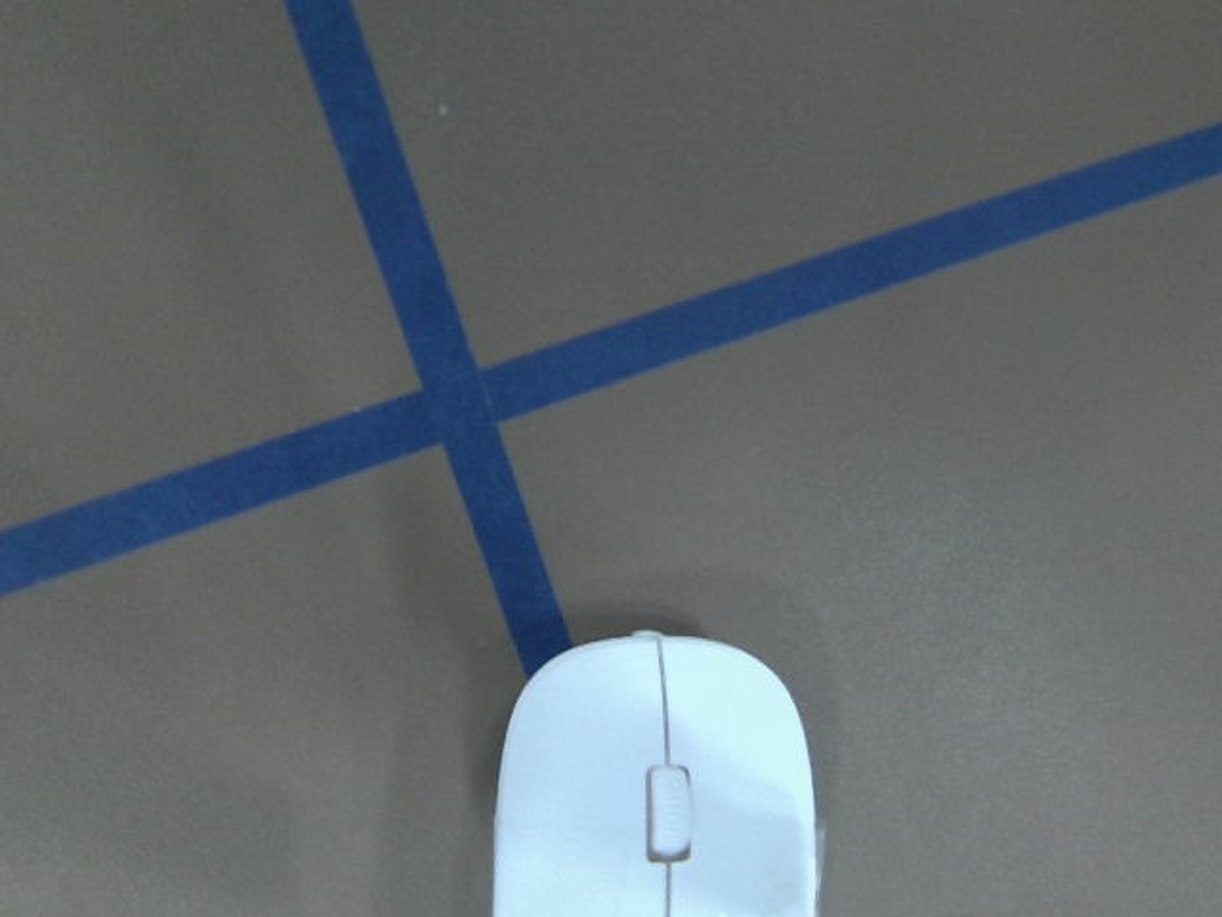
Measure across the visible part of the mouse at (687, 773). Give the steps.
Physical span ≈ 5.2 cm
Endpoints: (499, 773), (812, 773)
Span in the image = 812 - 499 = 313 px
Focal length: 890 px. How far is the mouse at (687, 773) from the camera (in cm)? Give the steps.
Distance = focal length · physical span / span in the image = 890 · 5.2 / 313 = 14.8 cm
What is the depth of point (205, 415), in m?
0.150
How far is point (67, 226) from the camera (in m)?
0.142
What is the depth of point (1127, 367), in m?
0.187
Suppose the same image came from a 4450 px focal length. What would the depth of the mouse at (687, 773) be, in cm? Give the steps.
Distance = focal length · physical span / span in the image = 4450 · 5.2 / 313 = 73.9 cm
